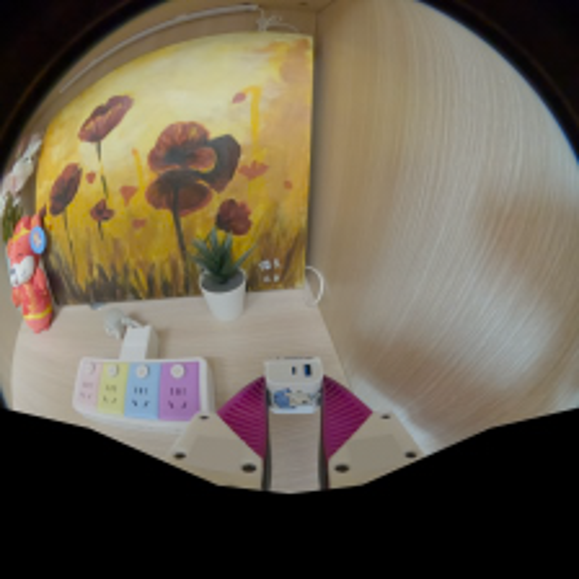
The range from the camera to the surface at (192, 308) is 30 centimetres.
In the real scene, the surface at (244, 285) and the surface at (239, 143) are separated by 17 centimetres, point to point.
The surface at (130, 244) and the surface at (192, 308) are 13 centimetres apart.
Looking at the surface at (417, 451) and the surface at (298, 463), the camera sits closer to the surface at (417, 451).
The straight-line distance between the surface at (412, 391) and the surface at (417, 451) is 7 centimetres.
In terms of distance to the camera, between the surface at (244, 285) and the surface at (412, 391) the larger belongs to the surface at (244, 285).
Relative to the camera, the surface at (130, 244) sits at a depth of 25 centimetres.
